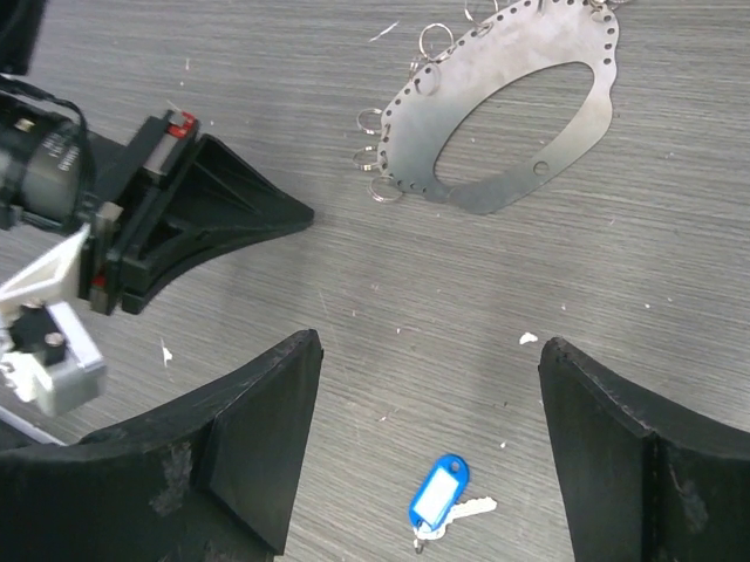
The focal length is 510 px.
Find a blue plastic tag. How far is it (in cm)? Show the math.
Location: (442, 488)
Endpoints: (418, 527), (461, 457)
Size in pixels = √((461 − 418)² + (527 − 457)²) = 82 px
Physical size ≈ 4.9 cm
Depth = focal length × physical size / size in pixels = 510 × 4.9 / 82 = 30.5 cm
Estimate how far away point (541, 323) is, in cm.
29.5
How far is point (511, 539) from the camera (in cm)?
28.4
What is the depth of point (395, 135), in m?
0.348
